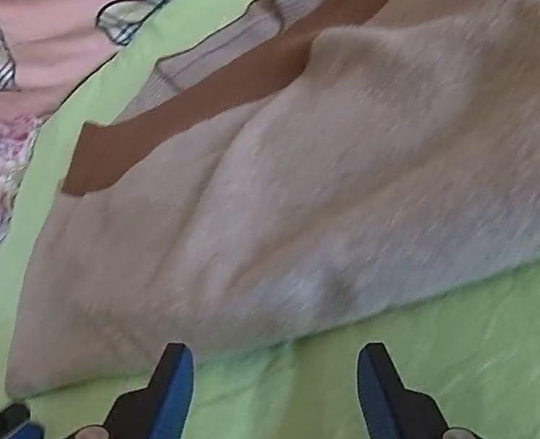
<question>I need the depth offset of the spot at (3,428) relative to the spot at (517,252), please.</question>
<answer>Roughly 11.5 cm</answer>
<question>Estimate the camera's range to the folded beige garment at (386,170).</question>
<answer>Roughly 17.1 cm</answer>
